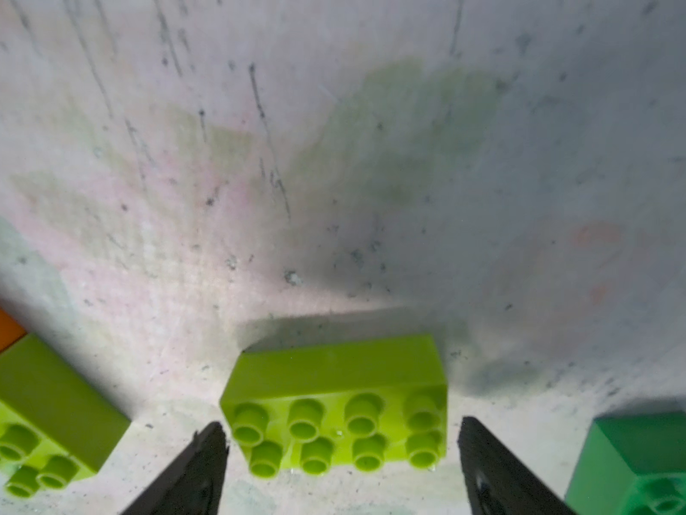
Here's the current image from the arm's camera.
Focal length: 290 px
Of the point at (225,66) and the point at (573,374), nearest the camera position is the point at (225,66).
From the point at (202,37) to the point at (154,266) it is 6 centimetres.
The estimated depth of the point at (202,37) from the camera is 6 centimetres.
